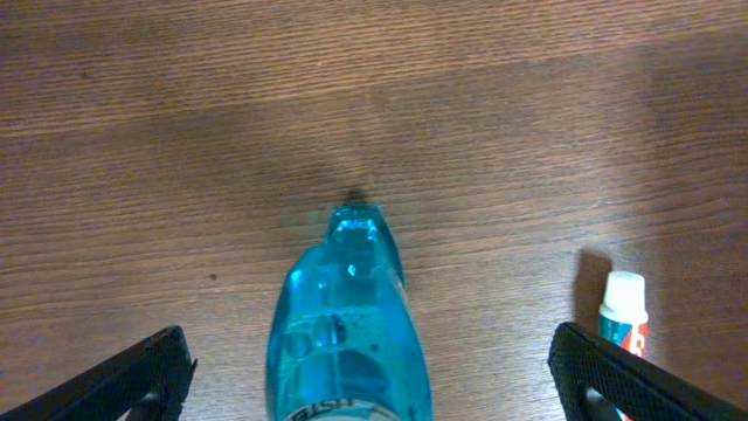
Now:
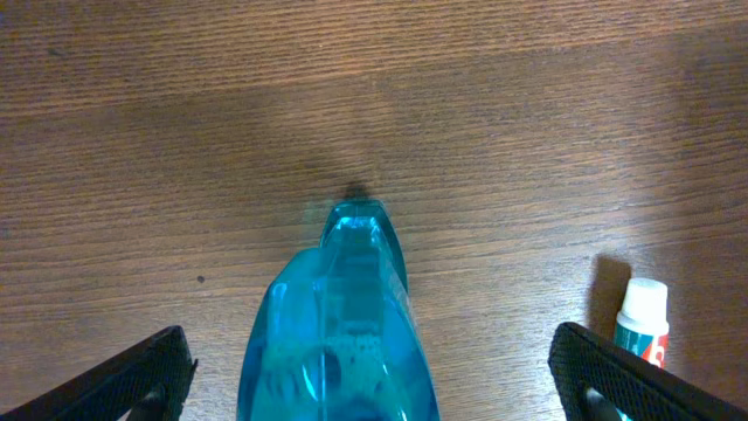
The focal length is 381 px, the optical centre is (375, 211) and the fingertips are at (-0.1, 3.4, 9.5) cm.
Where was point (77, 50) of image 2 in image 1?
[106, 74]
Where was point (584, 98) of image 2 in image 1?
[561, 105]
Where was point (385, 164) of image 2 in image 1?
[379, 169]
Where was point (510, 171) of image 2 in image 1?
[494, 173]
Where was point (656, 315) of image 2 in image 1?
[635, 305]
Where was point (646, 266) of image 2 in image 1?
[626, 259]
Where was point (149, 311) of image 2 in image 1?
[167, 307]
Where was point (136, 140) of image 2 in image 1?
[156, 152]
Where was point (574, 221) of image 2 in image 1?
[556, 219]
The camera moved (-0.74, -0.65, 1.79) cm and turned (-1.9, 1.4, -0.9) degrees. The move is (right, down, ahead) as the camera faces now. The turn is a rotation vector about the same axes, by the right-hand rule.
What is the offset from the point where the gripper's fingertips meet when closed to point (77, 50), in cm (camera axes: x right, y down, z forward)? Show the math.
Same point in image 1: (106, 74)
Lens distortion: small, but there's too little parallax to triangulate reliably
Depth by eye ≈ 17.8 cm
Right of the camera ≈ -14.1 cm
Down from the camera ≈ -7.6 cm
From the fingertips = (right, down, depth) - fingertips = (-14.1, -7.6, 17.8) - (-0.1, 3.4, 9.5) = (-14.0, -11.0, 8.3) cm
Is that point where the fingertips would close? no
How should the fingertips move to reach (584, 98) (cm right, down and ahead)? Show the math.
Same point in image 1: (561, 105)
Lens distortion: small
With the camera's turn undone = (561, 105) rotated by (1.9, -1.4, 0.9) degrees = (553, 95)
Parallax in x = 553 - 584 = -31 px
Pixels from centre = 553 - 375 = 178 px
Depth = (focal length * move right - pixels from centre * move ahead) / parallax = (381 * (-0.74) - 178 * 1.79) / (-31) = (-281.94 - 318.62) / (-31) = -600.56 / (-31) = 19.4 cm
Right of the camera ≈ 10.8 cm
Down from the camera ≈ -5.8 cm
From the fingertips = (right, down, depth) - fingertips = (10.8, -5.8, 19.4) - (-0.1, 3.4, 9.5) = (10.9, -9.2, 9.9) cm
Is that point where the fingertips would close? no
